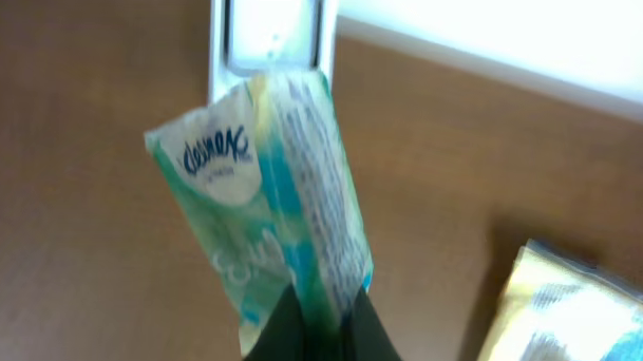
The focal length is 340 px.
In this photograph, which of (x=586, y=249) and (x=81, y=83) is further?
(x=586, y=249)

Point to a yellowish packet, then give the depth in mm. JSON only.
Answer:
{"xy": [560, 316], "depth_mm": 281}

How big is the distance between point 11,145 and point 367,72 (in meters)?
0.332

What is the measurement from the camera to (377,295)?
312 millimetres

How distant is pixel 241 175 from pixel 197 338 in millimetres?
253

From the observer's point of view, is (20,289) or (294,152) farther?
(20,289)

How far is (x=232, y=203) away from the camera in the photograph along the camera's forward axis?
0.285ft

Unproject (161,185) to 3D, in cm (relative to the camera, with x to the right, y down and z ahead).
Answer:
(-14.2, 0.4, 30.4)

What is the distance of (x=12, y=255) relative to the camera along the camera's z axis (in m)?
0.274

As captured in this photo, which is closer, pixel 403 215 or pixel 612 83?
pixel 403 215

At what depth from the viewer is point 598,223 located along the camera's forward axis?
0.364 meters

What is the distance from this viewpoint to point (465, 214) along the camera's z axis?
1.123 ft

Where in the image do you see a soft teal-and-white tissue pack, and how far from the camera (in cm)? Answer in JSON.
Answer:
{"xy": [273, 209], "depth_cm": 7.5}

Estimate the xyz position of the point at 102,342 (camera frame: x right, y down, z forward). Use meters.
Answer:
(-0.173, 0.128, 0.271)

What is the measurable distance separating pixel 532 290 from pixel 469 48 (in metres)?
0.259

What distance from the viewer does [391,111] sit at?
0.354 meters

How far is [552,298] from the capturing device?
287 mm

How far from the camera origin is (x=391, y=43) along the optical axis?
1.214 feet
